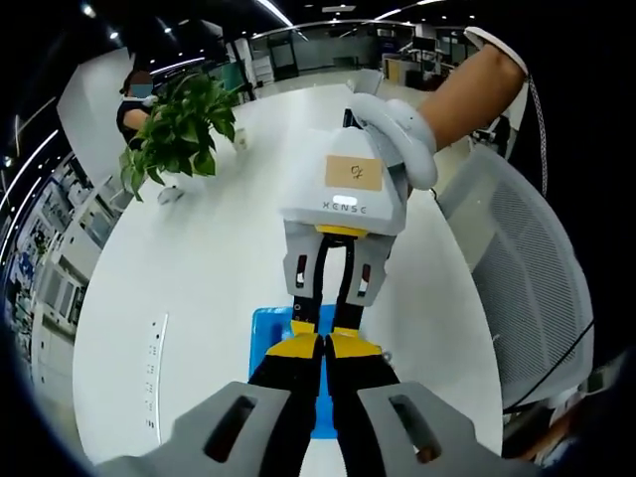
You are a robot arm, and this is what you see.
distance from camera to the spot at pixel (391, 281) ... 12.2 in
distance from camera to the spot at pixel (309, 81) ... 157.6 in
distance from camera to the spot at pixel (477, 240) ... 13.2 in
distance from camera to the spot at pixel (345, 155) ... 3.5 in
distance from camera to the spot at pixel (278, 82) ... 180.9 in
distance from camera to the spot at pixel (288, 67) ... 182.2 in
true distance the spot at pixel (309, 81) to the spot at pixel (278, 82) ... 49.1 in
